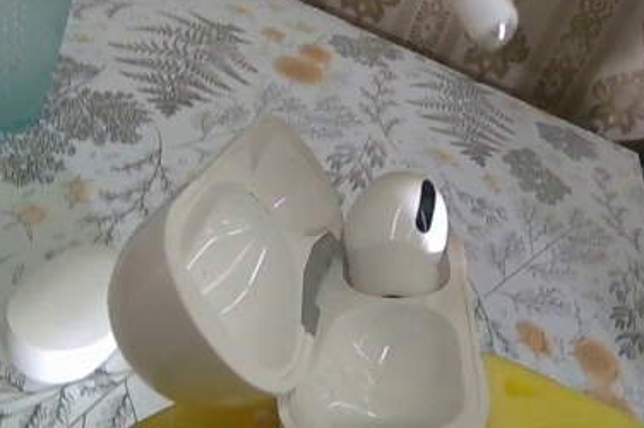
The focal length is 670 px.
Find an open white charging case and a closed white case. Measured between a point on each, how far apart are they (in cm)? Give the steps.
Open white charging case: at (377, 403), depth ≈ 6.5 cm
Closed white case: at (60, 317), depth ≈ 24.7 cm
Difference in the image plane ≈ 12.2 cm
Depth difference = 24.7 - 6.5 = 18.2 cm
Straight-line distance = √(difference in the image plane² + depth difference²) = √(12.2² + 18.2²) = 21.9 cm
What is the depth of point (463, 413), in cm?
6.4
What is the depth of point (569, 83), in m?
0.676
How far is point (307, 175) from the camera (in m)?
0.100
